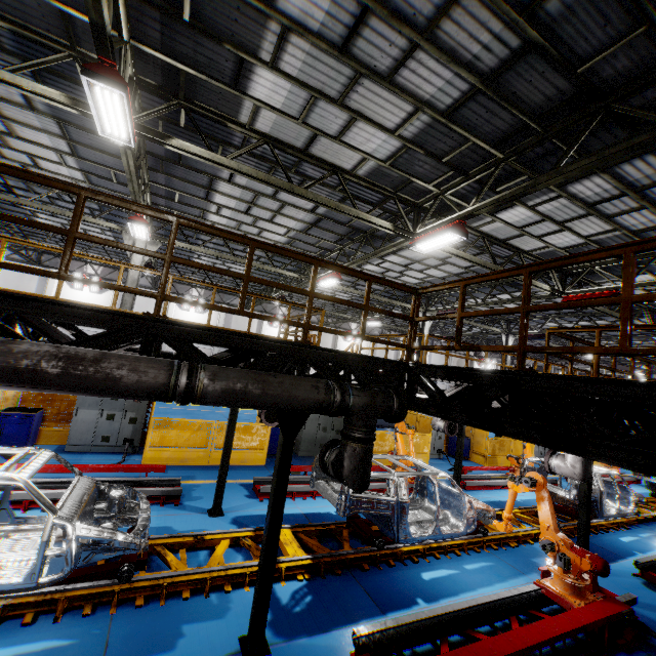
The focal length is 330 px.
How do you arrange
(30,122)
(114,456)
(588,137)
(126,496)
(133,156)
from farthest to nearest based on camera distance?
(114,456) > (30,122) > (133,156) > (588,137) > (126,496)

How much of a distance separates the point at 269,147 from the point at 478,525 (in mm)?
10859

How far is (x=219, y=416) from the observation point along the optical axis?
784 inches

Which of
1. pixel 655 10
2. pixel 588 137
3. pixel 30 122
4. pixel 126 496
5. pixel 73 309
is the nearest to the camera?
pixel 73 309

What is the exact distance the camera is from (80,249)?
21.7 metres

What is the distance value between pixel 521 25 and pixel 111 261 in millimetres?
8450

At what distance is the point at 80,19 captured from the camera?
5.68m

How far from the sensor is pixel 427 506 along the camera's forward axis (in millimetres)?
9250

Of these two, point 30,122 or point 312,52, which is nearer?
point 312,52

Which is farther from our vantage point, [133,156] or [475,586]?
[133,156]

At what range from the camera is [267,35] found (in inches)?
215

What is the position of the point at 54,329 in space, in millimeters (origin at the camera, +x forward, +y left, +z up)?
(5211, 4340, -24)

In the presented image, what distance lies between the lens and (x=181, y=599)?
16.9 ft

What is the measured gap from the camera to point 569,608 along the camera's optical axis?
227 inches

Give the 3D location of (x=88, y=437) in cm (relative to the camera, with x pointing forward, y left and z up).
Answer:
(1083, 790, -360)

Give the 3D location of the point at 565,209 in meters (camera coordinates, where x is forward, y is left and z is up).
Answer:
(9.14, -6.61, 3.30)

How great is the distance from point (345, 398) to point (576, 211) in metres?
9.14

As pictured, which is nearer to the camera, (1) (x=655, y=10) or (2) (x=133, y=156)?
(1) (x=655, y=10)

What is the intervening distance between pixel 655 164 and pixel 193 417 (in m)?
20.5

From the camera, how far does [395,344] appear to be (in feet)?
18.5

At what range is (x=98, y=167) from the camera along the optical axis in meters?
10.7

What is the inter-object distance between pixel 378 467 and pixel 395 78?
11231 millimetres

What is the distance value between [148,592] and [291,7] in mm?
9219
